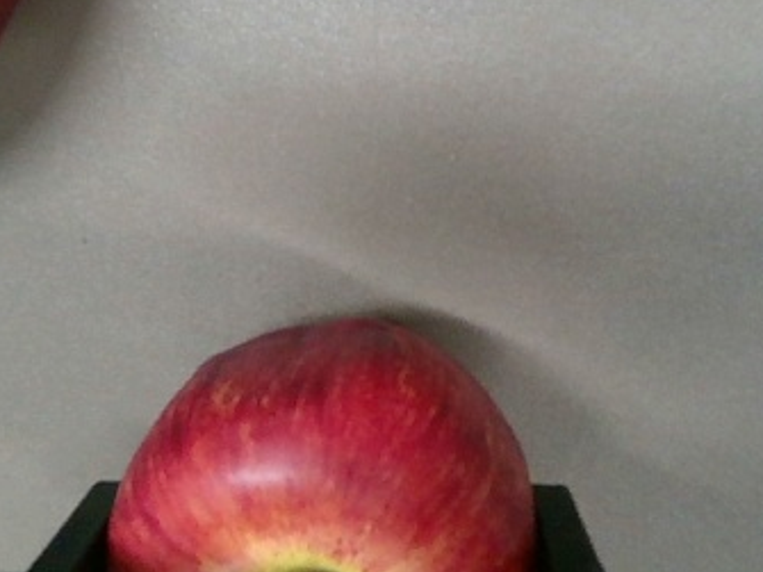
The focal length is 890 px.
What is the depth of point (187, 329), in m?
0.184
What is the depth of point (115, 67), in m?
0.174
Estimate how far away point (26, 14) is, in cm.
17.3
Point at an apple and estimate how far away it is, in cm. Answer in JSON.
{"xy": [324, 513], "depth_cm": 12.2}
